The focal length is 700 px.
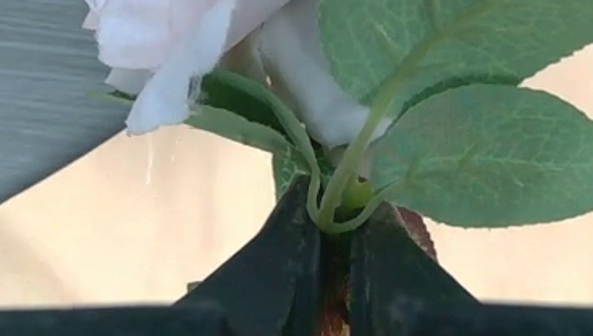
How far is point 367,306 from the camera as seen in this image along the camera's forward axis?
0.08m

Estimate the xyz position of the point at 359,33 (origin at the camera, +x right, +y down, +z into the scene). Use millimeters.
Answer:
(8, -18, 90)

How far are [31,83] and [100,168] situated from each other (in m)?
0.04

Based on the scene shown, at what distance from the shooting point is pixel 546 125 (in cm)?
9.6

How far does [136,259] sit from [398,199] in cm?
18.5

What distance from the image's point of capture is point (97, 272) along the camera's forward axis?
0.27m

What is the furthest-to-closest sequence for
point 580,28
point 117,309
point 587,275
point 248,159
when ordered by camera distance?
1. point 587,275
2. point 248,159
3. point 580,28
4. point 117,309

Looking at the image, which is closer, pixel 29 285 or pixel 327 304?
pixel 327 304

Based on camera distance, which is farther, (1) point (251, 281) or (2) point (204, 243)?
(2) point (204, 243)

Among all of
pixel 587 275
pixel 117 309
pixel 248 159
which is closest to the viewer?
pixel 117 309

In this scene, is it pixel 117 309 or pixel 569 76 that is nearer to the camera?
pixel 117 309

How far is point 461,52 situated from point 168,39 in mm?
41

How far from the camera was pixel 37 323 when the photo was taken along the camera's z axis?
0.04m

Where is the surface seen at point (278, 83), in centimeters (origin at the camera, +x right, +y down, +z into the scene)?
(-0.2, -1.3, 10.3)

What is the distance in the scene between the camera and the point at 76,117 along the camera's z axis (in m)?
0.26

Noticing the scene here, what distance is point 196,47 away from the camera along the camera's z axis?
0.315ft

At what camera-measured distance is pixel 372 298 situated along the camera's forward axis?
8.4 cm

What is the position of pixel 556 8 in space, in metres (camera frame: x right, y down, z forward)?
(0.031, -0.019, 0.080)

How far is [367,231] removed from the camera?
109 millimetres

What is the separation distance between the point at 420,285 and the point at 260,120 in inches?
1.42

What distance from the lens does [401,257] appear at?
9.7 centimetres

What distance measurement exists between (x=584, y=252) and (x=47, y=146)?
0.22 m
